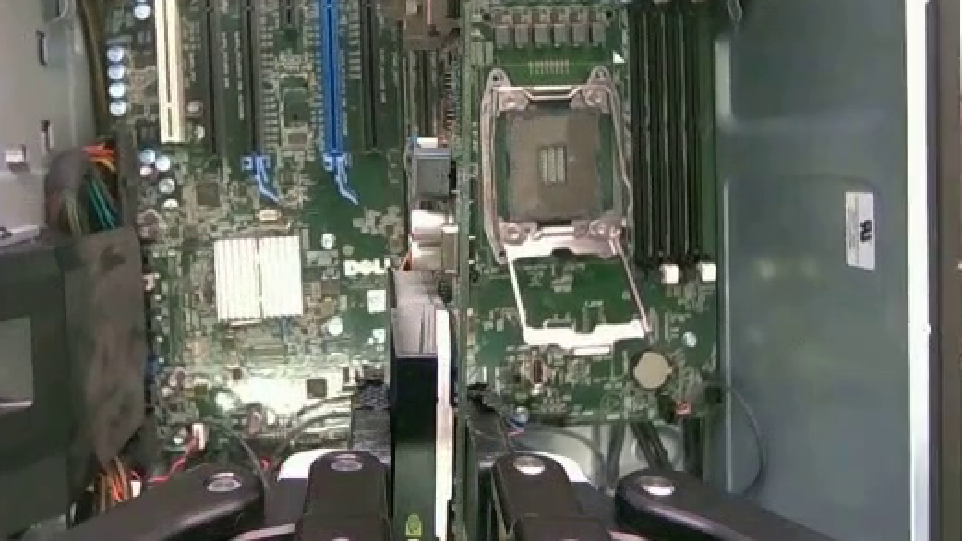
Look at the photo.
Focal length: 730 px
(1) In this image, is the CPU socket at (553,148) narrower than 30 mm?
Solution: no
